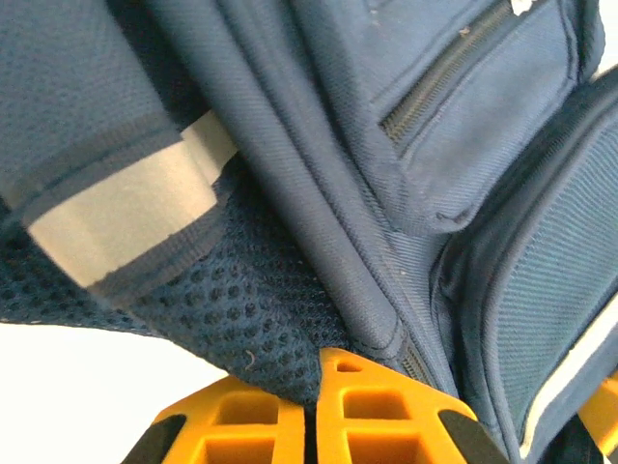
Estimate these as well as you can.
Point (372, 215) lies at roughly 9.1cm from the camera.
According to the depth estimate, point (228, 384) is 7.3cm from the camera.
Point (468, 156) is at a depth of 10.9cm.
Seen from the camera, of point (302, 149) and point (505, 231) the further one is point (505, 231).
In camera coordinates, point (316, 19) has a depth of 7.3cm.
